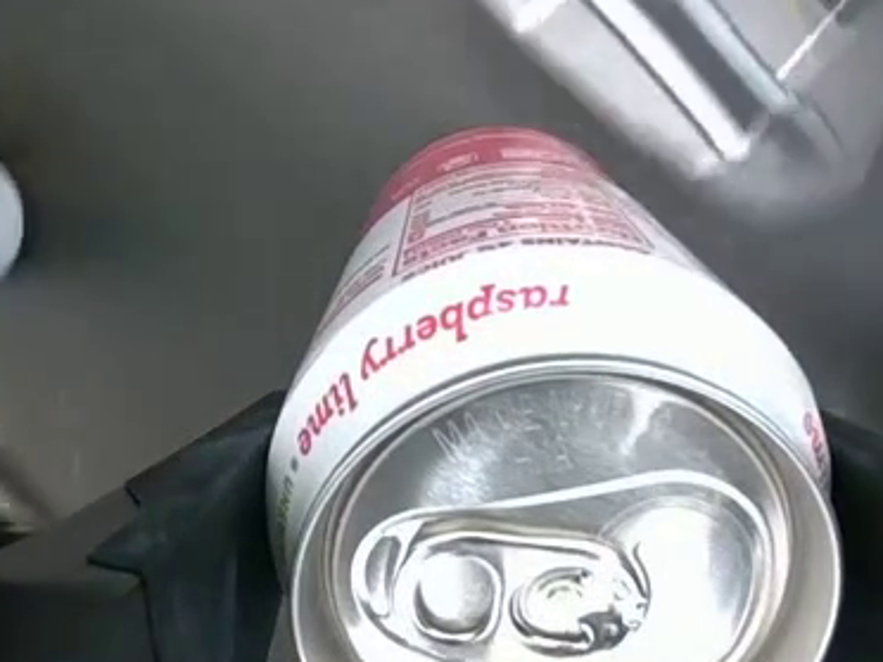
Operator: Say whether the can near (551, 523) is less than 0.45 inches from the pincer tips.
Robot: Nope
